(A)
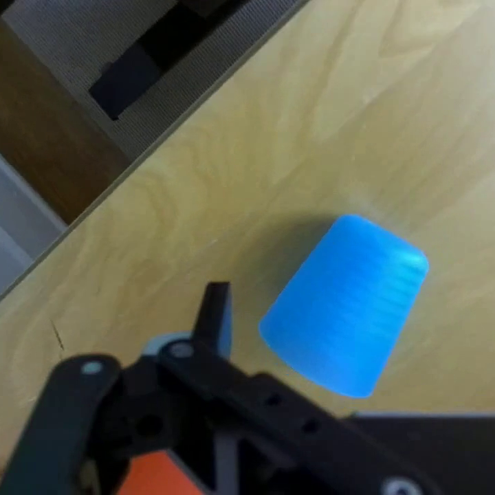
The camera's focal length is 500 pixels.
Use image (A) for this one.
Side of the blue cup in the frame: right.
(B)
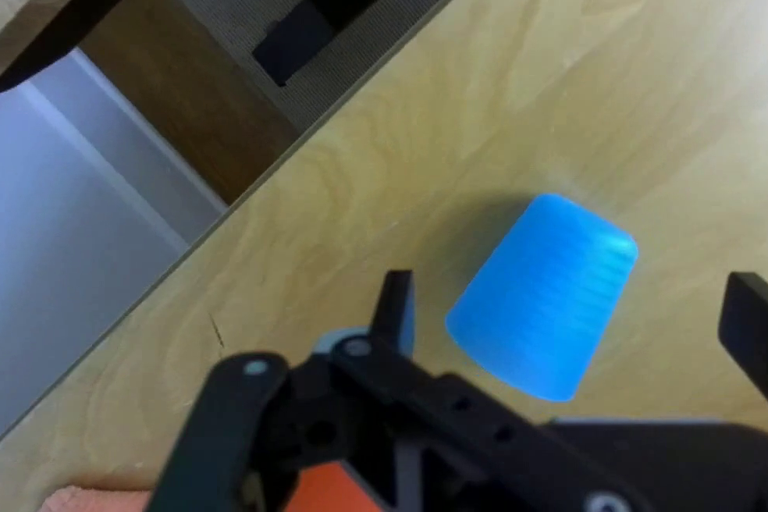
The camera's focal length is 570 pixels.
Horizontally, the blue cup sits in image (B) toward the right.
